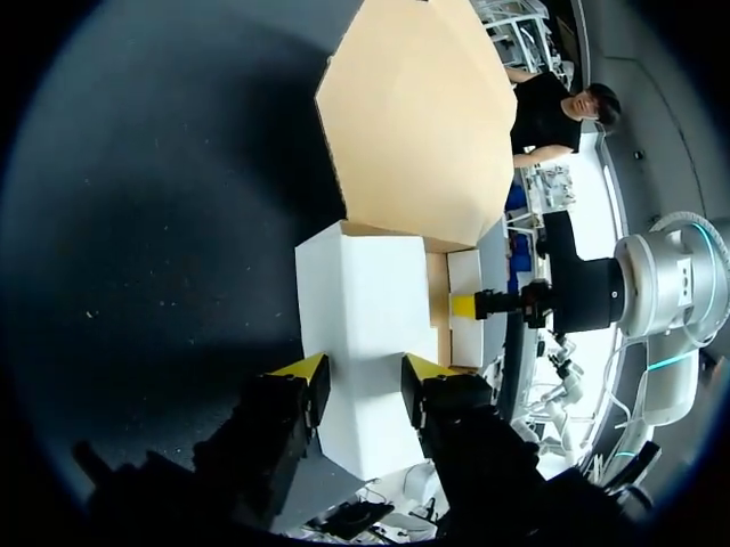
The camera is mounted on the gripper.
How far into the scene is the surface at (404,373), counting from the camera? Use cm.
It's roughly 10.6cm from the lens.

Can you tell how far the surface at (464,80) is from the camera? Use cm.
Around 12.1cm.

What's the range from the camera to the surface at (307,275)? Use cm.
The depth is 12.0cm.

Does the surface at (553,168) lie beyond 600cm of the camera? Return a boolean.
false

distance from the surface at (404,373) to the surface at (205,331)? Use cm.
I'd say 9.5cm.

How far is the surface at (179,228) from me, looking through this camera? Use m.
Somewhere near 0.082m.

